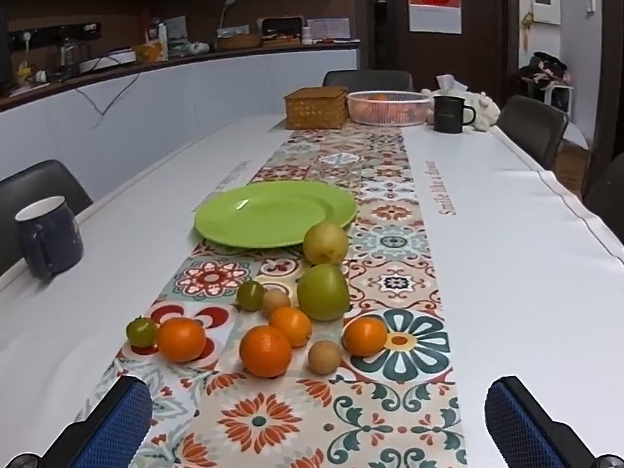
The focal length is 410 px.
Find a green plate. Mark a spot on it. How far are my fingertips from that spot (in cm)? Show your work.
Where the fingertips would meet: at (322, 370), depth ~ 12.9 cm
Green plate: at (264, 213), depth ~ 57.8 cm
Forward = object depth - fingertip depth = 57.8 - 12.9 = 44.9 cm
Right of the fingertips ~ -8.0 cm
Down from the fingertips ~ -10.1 cm
Distance = sqrt(forward**2 + right**2 + down**2) = sqrt(44.9**2 + (-8.0)**2 + (-10.1)**2) = 46.7 cm
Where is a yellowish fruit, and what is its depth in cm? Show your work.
Pixel: (325, 242)
Opposite edges: (302, 244), (348, 241)
Size in the image = sqrt((348 - 302)**2 + (244 - 241)**2) = 46 px
Real size ~ 4.8 cm
Distance = focal length * real size / size in the image = 410 * 4.8 / 46 = 42.8 cm
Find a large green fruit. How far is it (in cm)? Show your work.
Pixel: (321, 290)
Opposite edges: (319, 265), (327, 321)
Size in the image = sqrt((327 - 319)**2 + (321 - 265)**2) = 57 px
Real size ~ 4.9 cm
Distance = focal length * real size / size in the image = 410 * 4.9 / 57 = 35.2 cm
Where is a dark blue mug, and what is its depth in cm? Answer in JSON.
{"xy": [48, 231], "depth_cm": 43.4}
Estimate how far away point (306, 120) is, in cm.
108.9
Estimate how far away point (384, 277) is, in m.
0.42
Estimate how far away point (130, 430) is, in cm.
9.3
